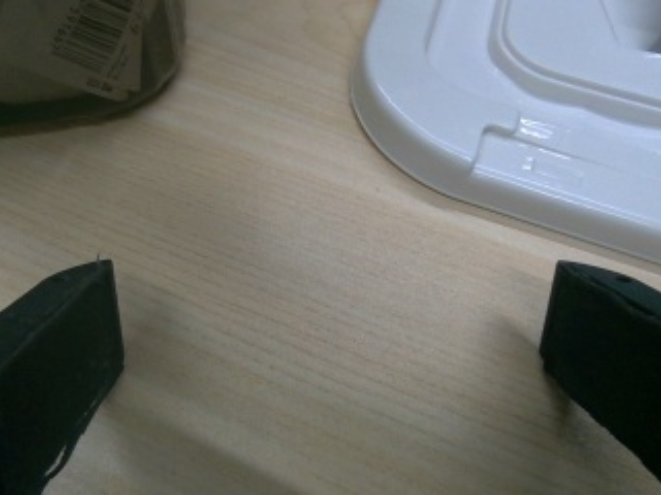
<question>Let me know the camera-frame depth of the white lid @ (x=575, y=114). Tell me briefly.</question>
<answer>124mm, roughly.</answer>
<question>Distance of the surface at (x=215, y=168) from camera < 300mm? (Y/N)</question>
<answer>Y</answer>
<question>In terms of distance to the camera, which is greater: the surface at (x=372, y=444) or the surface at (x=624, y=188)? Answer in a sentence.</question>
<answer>The surface at (x=624, y=188) is farther.</answer>
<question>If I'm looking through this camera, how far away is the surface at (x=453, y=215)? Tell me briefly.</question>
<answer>About 117mm from the camera.</answer>
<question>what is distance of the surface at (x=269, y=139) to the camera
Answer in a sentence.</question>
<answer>Its depth is about 124mm.</answer>
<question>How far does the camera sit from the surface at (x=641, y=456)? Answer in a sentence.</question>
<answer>It's roughly 72mm from the lens.</answer>
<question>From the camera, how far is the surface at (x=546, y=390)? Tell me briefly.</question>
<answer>Roughly 99mm.</answer>
